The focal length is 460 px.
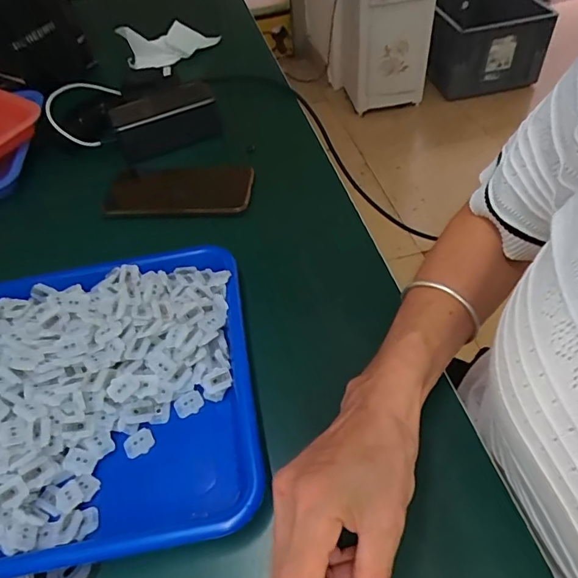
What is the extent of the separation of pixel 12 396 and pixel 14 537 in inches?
3.76

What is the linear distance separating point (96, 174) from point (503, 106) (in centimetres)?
163.1

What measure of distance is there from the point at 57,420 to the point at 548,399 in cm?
31.5

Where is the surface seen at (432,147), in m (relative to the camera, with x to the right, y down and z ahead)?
(0.514, -0.507, 1.650)

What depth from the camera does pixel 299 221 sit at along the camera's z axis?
0.643 meters

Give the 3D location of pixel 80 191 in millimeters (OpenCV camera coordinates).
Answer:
(-307, -144, 677)

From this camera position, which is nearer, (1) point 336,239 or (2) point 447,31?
(1) point 336,239

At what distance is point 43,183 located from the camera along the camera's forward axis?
646 mm

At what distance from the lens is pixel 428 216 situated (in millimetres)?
1491

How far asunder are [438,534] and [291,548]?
12.2 centimetres

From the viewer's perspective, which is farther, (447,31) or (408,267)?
(447,31)

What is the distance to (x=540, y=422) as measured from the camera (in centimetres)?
23.3

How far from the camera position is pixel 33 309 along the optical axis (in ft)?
1.299

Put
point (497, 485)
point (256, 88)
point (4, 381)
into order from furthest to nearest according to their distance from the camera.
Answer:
point (256, 88) > point (4, 381) > point (497, 485)

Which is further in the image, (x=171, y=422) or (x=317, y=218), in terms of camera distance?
(x=317, y=218)

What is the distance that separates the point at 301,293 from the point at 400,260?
717 millimetres

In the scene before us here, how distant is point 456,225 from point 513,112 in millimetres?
1695

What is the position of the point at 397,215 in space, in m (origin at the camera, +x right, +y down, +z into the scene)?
(0.355, -0.239, 1.503)

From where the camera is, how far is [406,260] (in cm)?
134.6

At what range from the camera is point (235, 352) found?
37.3cm

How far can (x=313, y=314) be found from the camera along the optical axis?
0.726 m

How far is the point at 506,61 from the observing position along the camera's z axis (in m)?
1.729

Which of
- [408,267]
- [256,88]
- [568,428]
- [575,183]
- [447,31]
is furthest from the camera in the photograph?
[447,31]
